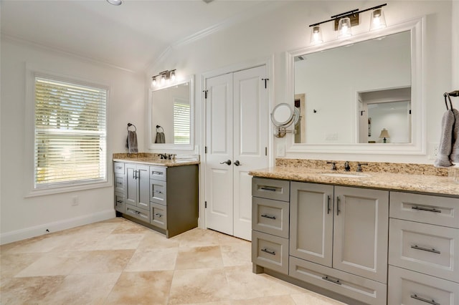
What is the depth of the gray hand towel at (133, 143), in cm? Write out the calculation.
Endpoints: (131, 130), (132, 153)
Real size ~ 38.0 cm
Apparent size = sqrt((132 - 131)**2 + (153 - 130)**2) = 23 px
Focal length ~ 220 px
Depth = focal length * real size / apparent size = 220 * 38.0 / 23 = 363.5 cm
